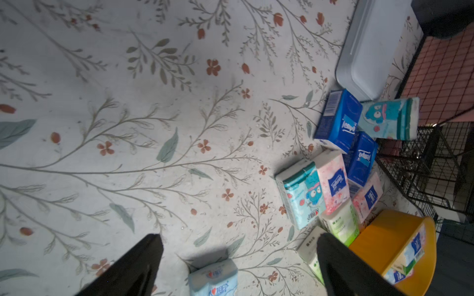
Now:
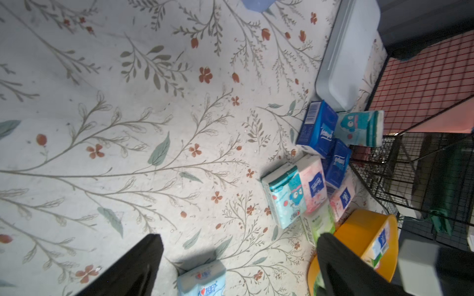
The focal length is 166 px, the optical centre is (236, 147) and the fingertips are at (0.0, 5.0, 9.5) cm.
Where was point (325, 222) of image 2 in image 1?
[348, 223]
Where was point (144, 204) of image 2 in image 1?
[154, 201]
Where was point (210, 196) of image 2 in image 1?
[220, 193]
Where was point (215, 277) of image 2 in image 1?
[227, 277]
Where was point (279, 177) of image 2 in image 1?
[295, 174]
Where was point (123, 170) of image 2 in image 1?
[133, 167]
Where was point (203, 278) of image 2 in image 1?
[214, 277]
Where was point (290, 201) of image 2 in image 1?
[307, 200]
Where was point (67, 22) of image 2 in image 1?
[74, 21]
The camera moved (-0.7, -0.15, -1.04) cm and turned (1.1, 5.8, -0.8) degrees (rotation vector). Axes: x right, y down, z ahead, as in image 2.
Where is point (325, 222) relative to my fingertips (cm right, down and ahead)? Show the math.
In image 1: (348, 223)
Lens distortion: small
With the camera's turn undone = (348, 223) rotated by (-1.1, -5.8, 0.8) degrees = (325, 224)
Parallax in y = 224 - 222 = 2 px, too small to triangulate
Estimated depth ≈ 28.2 cm
Right of the camera ≈ 15.3 cm
Down from the camera ≈ 11.9 cm
Offset = (right, down, depth) - fingertips = (15.3, 11.9, 28.2) - (0.0, 5.0, 9.5) = (15.3, 6.9, 18.7) cm
Is that point where the fingertips would close? no
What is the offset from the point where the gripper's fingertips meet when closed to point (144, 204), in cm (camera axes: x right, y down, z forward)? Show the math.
In image 1: (154, 201)
Lens distortion: small
With the camera's turn undone = (154, 201) rotated by (-1.1, -5.8, 0.8) degrees = (130, 206)
Parallax in x = 130 - 144 = -14 px
Pixels from centre = 130 - 236 = -106 px
Depth = (focal length · move right - pixels from centre · move ahead) / parallax = (166 · (-0.7) - (-106) · (-1.04)) / (-14) = (-116.2 - 110.24) / (-14) = -226.44 / (-14) = 16.2 cm
Right of the camera ≈ -9.0 cm
Down from the camera ≈ 5.1 cm
Offset = (right, down, depth) - fingertips = (-9.0, 5.1, 16.2) - (0.0, 5.0, 9.5) = (-9.0, 0.1, 6.7) cm
Is that point where the fingertips would close? no
